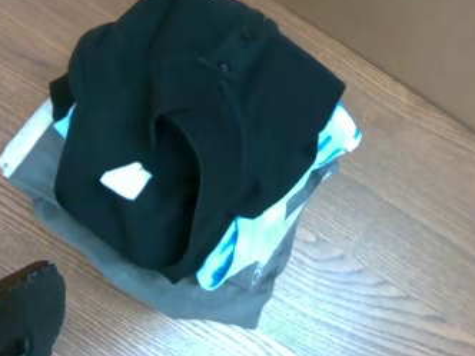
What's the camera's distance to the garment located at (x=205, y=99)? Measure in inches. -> About 13.6 inches
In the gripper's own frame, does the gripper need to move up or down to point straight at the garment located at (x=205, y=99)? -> Down
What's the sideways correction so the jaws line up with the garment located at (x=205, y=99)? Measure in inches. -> Left by 2.4 inches
